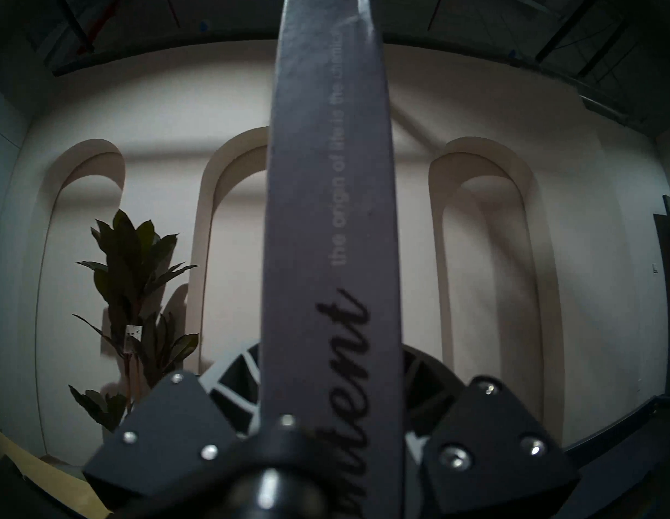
Tell me how far into the scene the point at (480, 183) sits, measured from the camera. I need it in m.
=> Approximately 1.75 metres.
Am I right that the point at (144, 238) is closer to the camera than the point at (416, 241), or not? Write 1 for yes and 0 for no.
=> 1
What depth does the camera see the point at (556, 160) at, in m?
=> Its depth is about 1.62 metres.
i need the depth for the point at (437, 194)
I need it in m.
=> It's about 1.71 metres away.
Find the distance between the point at (416, 241) and the point at (185, 131). I need it in m.
=> Estimated: 1.52 metres.
Guess how far the point at (185, 131) is from the lens. I need it in m.
=> Close to 1.49 metres.
